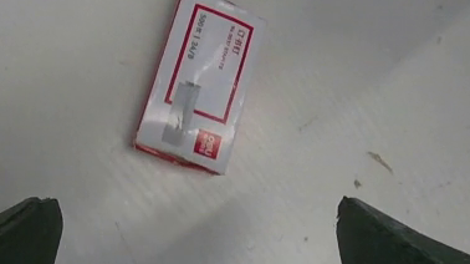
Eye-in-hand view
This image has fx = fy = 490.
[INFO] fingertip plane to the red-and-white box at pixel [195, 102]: 6 centimeters
